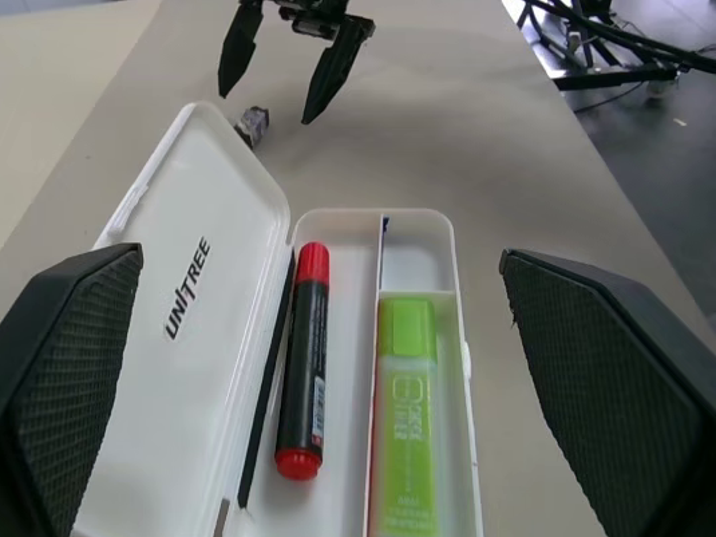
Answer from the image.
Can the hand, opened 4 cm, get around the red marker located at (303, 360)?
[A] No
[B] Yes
B
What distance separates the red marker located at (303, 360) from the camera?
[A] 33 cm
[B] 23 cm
B
